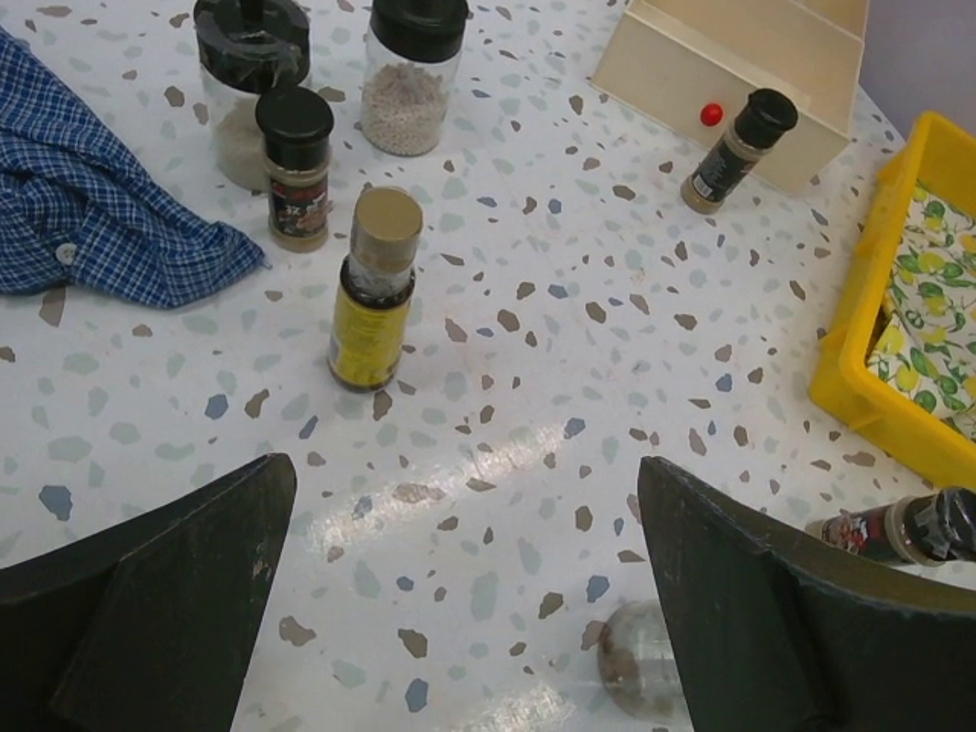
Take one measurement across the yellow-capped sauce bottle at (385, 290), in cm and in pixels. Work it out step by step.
Physical size ≈ 3.4 cm
Opposite edges: (340, 283), (411, 294)
Size in pixels = √((411 − 340)² + (294 − 283)²) = 72 px
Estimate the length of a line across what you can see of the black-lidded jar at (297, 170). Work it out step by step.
Physical size ≈ 3.4 cm
Opposite edges: (266, 170), (327, 170)
Size in pixels = 327 − 266 = 61 px
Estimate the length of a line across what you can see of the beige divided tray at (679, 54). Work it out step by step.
Physical size ≈ 24.5 cm
Opposite edges: (596, 68), (854, 99)
Size in pixels = √((854 − 596)² + (99 − 68)²) = 260 px
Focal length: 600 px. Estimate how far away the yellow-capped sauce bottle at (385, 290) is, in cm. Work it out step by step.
Distance = focal length × physical size / size in pixels = 600 × 3.4 / 72 = 28.3 cm
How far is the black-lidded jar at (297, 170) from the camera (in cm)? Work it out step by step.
Distance = focal length × physical size / size in pixels = 600 × 3.4 / 61 = 33.4 cm
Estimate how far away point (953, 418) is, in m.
0.490
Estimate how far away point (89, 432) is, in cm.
32.2
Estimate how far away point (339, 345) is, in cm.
32.9
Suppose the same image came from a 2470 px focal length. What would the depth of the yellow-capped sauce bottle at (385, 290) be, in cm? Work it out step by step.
Distance = focal length × physical size / size in pixels = 2470 × 3.4 / 72 = 116.6 cm
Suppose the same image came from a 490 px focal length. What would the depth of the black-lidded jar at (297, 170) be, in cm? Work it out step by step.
Distance = focal length × physical size / size in pixels = 490 × 3.4 / 61 = 27.3 cm
